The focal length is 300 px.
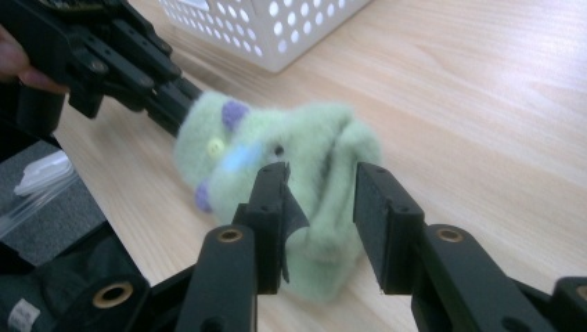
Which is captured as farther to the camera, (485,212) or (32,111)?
(32,111)

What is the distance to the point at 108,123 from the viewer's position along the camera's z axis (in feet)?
0.89

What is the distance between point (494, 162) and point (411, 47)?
4.76 inches

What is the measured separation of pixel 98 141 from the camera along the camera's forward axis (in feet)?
0.84

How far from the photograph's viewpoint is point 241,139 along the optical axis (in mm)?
149

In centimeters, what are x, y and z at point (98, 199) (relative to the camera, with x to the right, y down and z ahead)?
(-14.2, 2.5, 21.9)

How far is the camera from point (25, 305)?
0.27 meters

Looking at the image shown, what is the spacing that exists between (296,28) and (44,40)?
165mm

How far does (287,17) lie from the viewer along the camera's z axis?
229 mm

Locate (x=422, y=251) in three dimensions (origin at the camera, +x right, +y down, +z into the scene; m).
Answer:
(0.029, 0.019, 0.068)

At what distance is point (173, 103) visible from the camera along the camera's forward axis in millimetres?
170

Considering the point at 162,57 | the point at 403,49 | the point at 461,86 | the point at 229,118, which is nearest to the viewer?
the point at 229,118

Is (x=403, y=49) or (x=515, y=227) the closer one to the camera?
(x=515, y=227)

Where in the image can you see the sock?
[294,174]

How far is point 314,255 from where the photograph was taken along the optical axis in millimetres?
136

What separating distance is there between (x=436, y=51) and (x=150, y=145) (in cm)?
23.9

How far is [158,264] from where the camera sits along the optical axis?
0.18 metres

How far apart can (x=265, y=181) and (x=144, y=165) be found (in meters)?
0.18
